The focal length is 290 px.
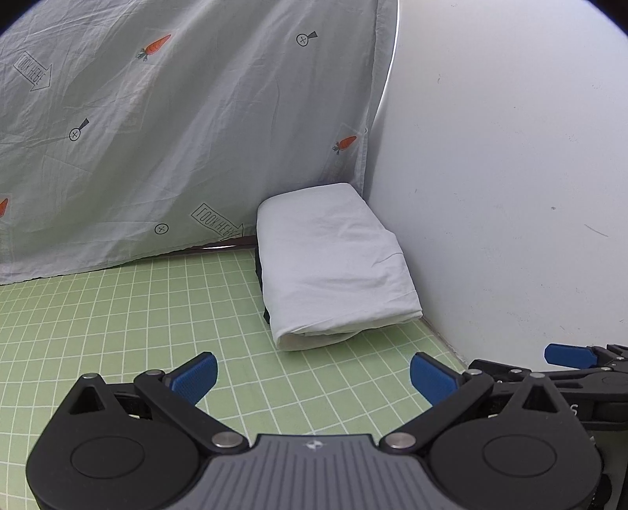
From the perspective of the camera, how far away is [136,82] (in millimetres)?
366

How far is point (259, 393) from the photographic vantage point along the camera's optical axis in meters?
0.352

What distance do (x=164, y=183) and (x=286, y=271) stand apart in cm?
30.8

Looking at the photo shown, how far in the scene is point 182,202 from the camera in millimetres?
520

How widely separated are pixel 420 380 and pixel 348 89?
0.590m

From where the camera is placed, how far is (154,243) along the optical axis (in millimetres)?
544

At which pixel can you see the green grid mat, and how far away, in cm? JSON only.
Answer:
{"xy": [118, 314], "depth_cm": 42.2}

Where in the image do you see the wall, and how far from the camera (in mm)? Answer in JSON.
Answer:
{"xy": [511, 176], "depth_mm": 324}

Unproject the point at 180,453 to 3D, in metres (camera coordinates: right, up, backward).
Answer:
(-0.029, -0.037, -0.052)

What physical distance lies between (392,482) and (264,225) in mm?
524

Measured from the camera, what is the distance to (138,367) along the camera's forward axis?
1.127 ft

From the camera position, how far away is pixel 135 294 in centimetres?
47.3

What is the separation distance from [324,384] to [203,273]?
1.106 ft

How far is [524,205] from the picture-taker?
1.033 ft

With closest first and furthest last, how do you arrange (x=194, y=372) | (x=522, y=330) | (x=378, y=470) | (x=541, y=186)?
1. (x=378, y=470)
2. (x=194, y=372)
3. (x=541, y=186)
4. (x=522, y=330)

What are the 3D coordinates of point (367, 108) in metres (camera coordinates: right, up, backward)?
(0.115, 0.379, -0.538)

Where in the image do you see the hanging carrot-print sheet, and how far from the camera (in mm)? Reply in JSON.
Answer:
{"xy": [177, 137], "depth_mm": 464}

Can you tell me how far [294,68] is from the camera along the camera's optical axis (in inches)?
17.42

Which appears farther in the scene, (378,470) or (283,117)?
(283,117)

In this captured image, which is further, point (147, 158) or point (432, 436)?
point (147, 158)
